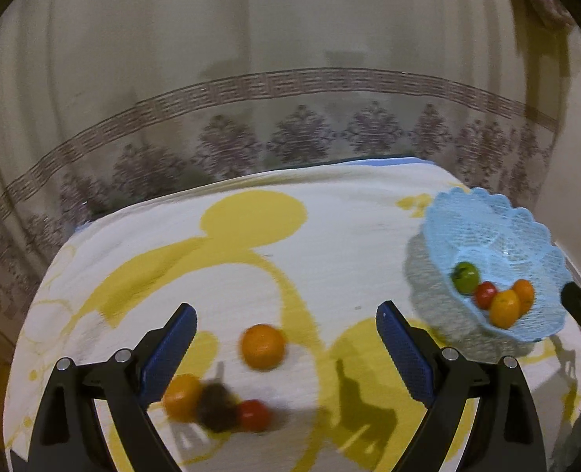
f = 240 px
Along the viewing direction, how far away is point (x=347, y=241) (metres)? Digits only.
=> 0.283
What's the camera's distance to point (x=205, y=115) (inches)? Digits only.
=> 14.9
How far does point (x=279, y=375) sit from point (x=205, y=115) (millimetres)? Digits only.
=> 415
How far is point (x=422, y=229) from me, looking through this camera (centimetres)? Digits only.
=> 27.3
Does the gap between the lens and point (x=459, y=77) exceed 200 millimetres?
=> Yes.
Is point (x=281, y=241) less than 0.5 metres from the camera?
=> Yes.
